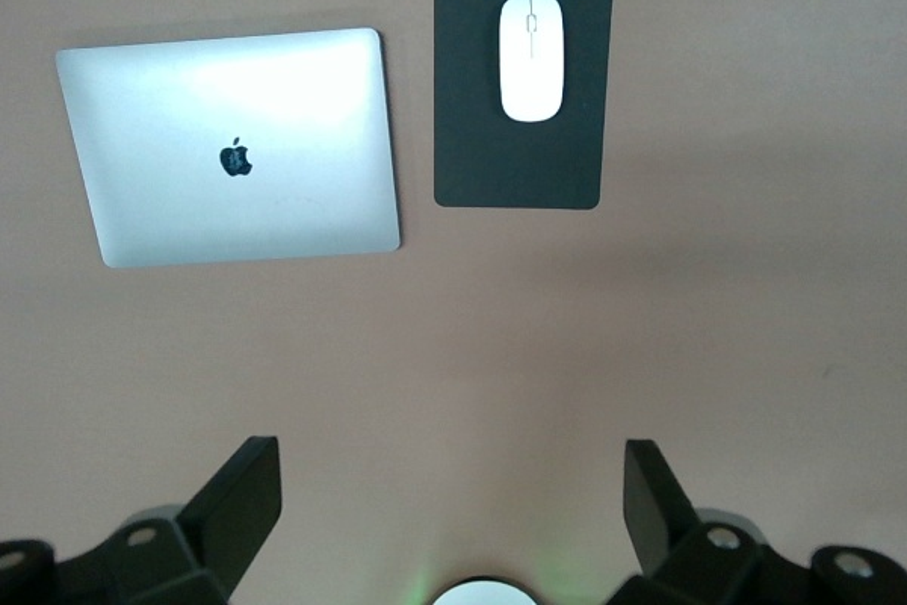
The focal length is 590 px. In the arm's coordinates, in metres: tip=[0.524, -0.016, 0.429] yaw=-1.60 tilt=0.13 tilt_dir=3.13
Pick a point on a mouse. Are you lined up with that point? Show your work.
Mouse: at (532, 21)
Spot straight below the gripper: (477, 217)
Gap right in the image ≈ 0.055 m
Gap up in the image ≈ 0.181 m
Image right, in the arm's axes = (cos(yaw), sin(yaw)) = (cos(-1.60), sin(-1.60)) = (-0.029, -1.000)
Image up, in the arm's axes = (-sin(yaw), cos(yaw)) = (1.000, -0.029)
Move = gap right * image right + gap up * image up = 0.055 * (-0.029, -1.000) + 0.181 * (1.000, -0.029) = (0.179, -0.060) m
Goal = tip + move = (0.524, -0.016) + (0.179, -0.060) = (0.703, -0.076) m
Length of the move = sqrt(0.179^2 + (-0.060)^2) = 0.189 m
Lined up (within 0.02 m)? 0.189 >= 0.02, so no
